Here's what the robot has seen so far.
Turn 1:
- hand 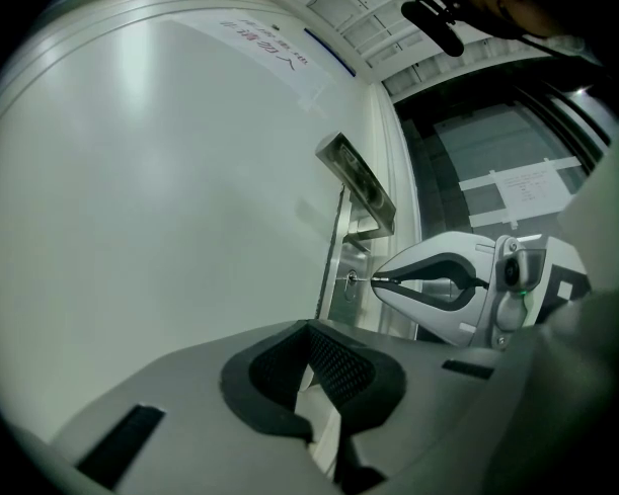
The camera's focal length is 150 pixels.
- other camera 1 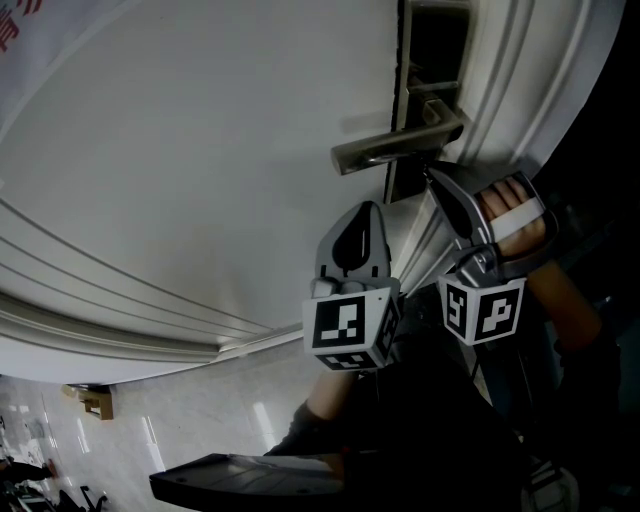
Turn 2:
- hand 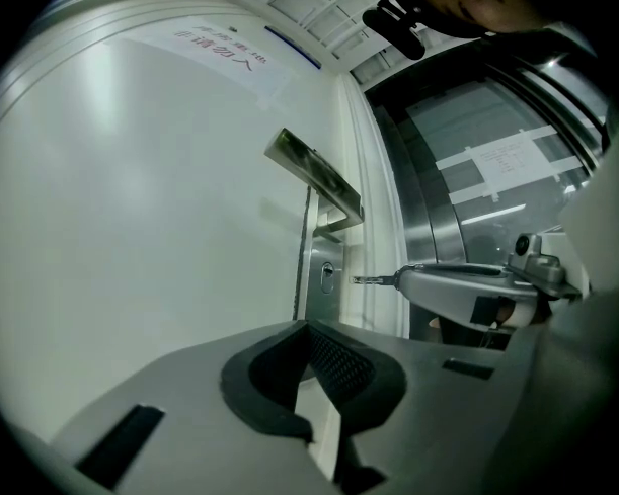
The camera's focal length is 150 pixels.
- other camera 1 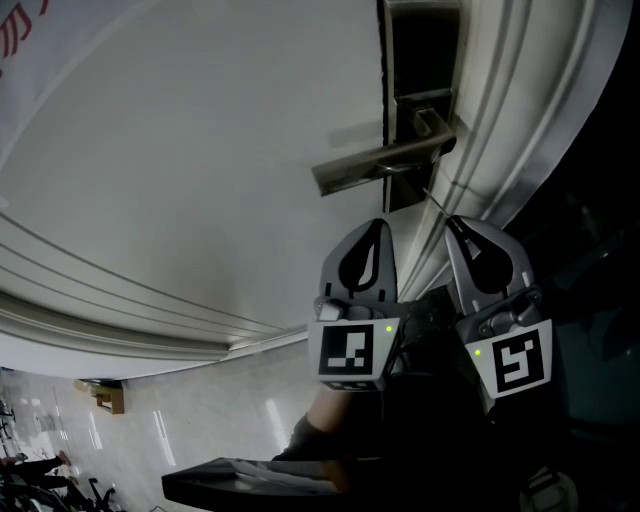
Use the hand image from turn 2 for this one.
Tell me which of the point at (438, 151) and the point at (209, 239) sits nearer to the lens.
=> That would be the point at (209, 239).
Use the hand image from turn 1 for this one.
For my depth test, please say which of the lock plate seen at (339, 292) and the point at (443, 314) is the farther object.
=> The lock plate seen at (339, 292) is further.
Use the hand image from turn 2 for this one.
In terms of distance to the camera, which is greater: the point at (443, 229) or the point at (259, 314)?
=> It's the point at (443, 229).
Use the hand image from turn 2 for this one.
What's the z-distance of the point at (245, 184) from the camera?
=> The point at (245, 184) sits about 14.1 centimetres away.
